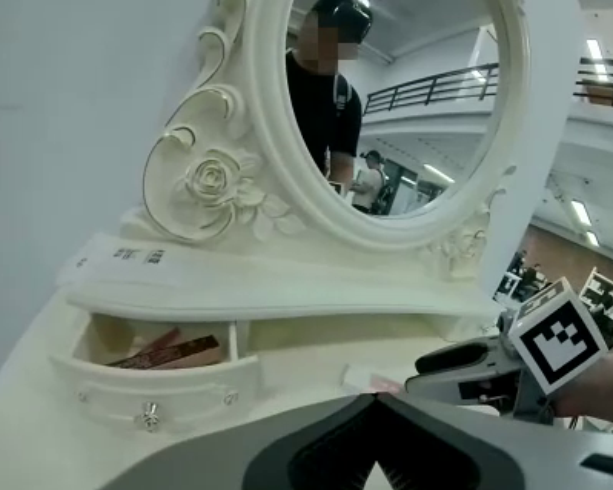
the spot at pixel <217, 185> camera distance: 28 centimeters.
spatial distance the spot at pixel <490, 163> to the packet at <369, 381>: 50 centimeters.
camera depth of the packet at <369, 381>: 25 centimeters.
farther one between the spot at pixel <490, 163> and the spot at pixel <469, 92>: The spot at pixel <469, 92>.
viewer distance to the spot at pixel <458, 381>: 16 centimeters.
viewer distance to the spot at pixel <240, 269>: 30 centimeters.
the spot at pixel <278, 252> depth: 35 centimeters.
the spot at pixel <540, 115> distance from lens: 39 centimeters.
